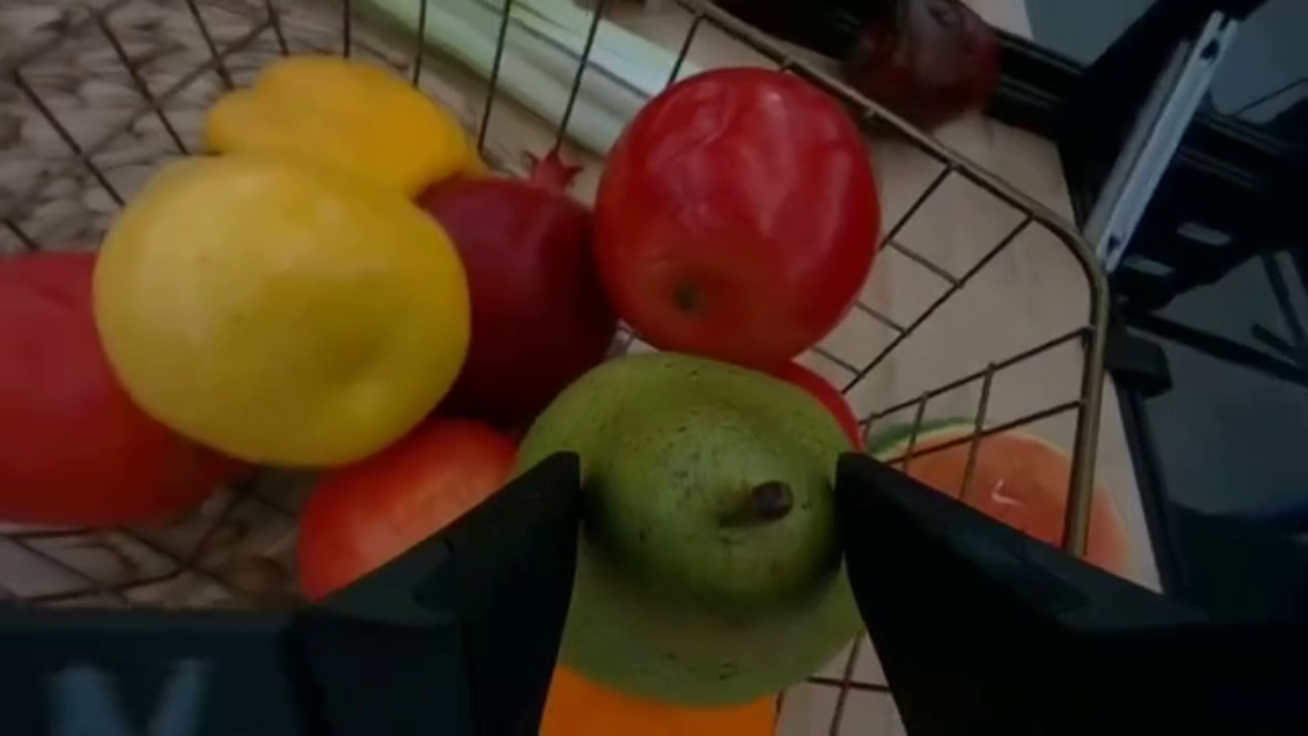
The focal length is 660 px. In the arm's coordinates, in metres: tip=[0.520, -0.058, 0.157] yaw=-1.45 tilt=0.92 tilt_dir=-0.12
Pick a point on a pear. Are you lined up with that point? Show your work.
Pear: at (695, 520)
Where the gripper would land if it went straight down: (719, 489)
Error right in the picture ≈ -0.008 m
Error up in the picture ≈ -0.009 m
Picture right, in the arm's axes = (cos(yaw), sin(yaw)) = (cos(-1.45), sin(-1.45)) = (0.121, -0.993)
Picture up, in the arm's axes = (-sin(yaw), cos(yaw)) = (0.993, 0.121)
Move = error right · picture right + error up · picture up = -0.008 · (0.121, -0.993) + (-0.009) · (0.993, 0.121) = (-0.010, 0.007) m
New position = tip + move = (0.520, -0.058) + (-0.010, 0.007) = (0.510, -0.051) m
Distance to move = √((-0.010)² + 0.007²) = 0.012 m
Lined up (within 0.02 m)? 0.012 < 0.02, so yes
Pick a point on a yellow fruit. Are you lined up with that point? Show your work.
Yellow fruit: at (276, 307)
Where the gripper would land if it went straight down: (719, 489)
Error right in the picture ≈ -0.080 m
Error up in the picture ≈ 0.038 m
Picture right, in the arm's axes = (cos(yaw), sin(yaw)) = (cos(-1.45), sin(-1.45)) = (0.121, -0.993)
Picture up, in the arm's axes = (-sin(yaw), cos(yaw)) = (0.993, 0.121)
Move = error right · picture right + error up · picture up = -0.080 · (0.121, -0.993) + 0.038 · (0.993, 0.121) = (0.028, 0.084) m
New position = tip + move = (0.520, -0.058) + (0.028, 0.084) = (0.548, 0.026) m
Distance to move = √(0.028² + 0.084²) = 0.089 m
Lined up (within 0.02 m)? 0.089 ≥ 0.02, so no
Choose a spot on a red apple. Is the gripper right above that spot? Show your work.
Red apple: at (740, 215)
Where the gripper would land if it went straight down: (719, 489)
Error right in the picture ≈ 0.013 m
Error up in the picture ≈ 0.074 m
Picture right, in the arm's axes = (cos(yaw), sin(yaw)) = (cos(-1.45), sin(-1.45)) = (0.121, -0.993)
Picture up, in the arm's axes = (-sin(yaw), cos(yaw)) = (0.993, 0.121)
Move = error right · picture right + error up · picture up = 0.013 · (0.121, -0.993) + 0.074 · (0.993, 0.121) = (0.075, -0.004) m
New position = tip + move = (0.520, -0.058) + (0.075, -0.004) = (0.595, -0.062) m
Distance to move = √(0.075² + (-0.004)²) = 0.075 m
Lined up (within 0.02 m)? 0.075 ≥ 0.02, so no
